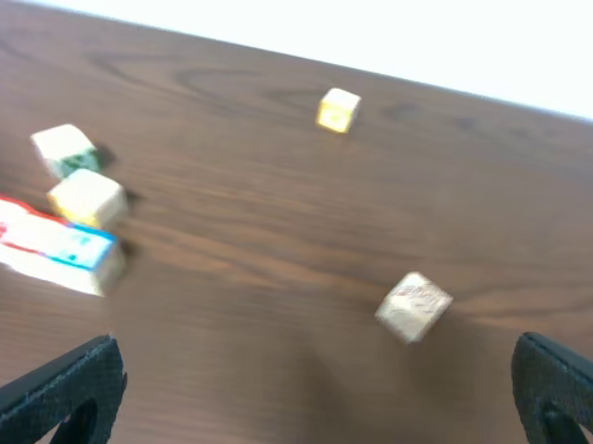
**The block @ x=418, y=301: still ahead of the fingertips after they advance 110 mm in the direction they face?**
yes

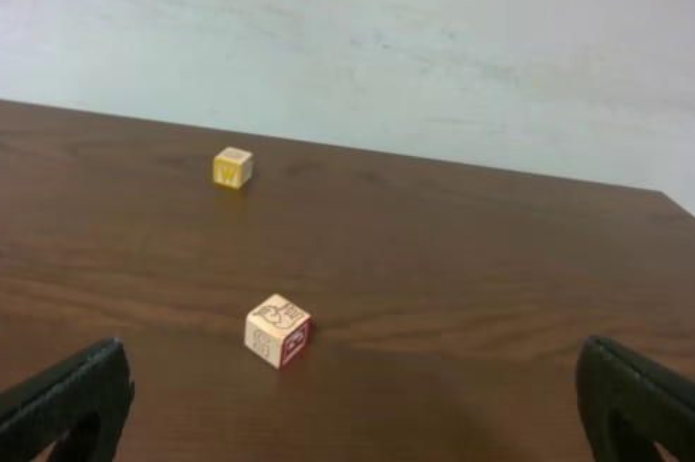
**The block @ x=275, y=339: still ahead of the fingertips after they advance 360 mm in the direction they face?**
no

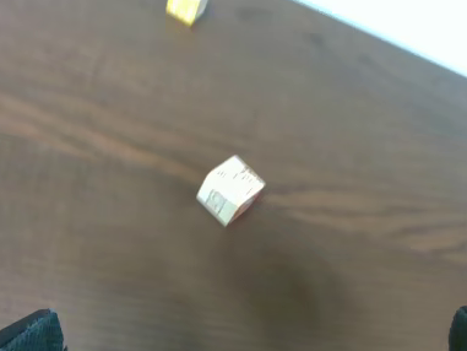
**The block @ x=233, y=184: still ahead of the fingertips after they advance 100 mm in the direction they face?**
yes

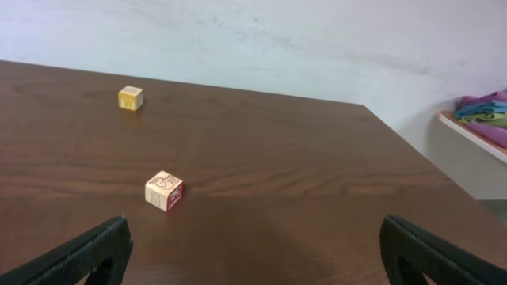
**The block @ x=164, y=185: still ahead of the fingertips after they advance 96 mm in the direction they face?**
yes

